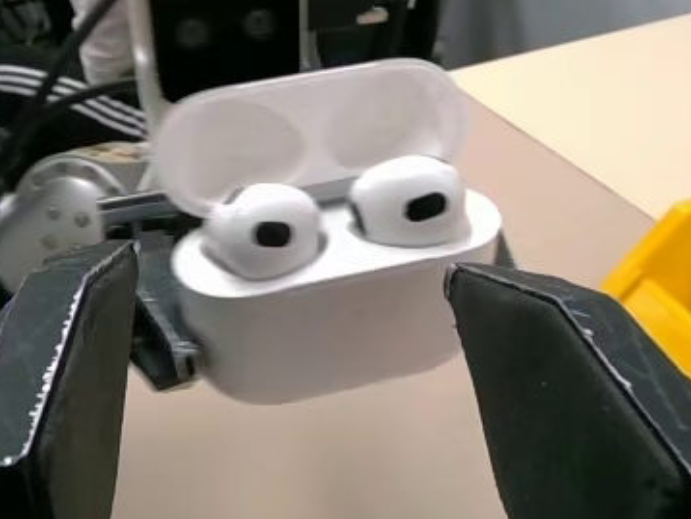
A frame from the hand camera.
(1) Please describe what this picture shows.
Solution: A white earbud case with its lid raised and two earbuds inside is seen between two dark gripper fingers, above a beige surface with a yellow object at the right.
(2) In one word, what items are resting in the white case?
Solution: Earbuds
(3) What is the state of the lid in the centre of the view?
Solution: Open
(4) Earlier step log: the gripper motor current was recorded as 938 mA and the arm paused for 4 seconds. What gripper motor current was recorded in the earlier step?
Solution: The recorded gripper motor current was 938 mA.
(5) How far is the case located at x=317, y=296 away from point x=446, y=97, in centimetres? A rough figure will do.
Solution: 6 cm
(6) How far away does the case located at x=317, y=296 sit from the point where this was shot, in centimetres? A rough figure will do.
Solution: 14 cm
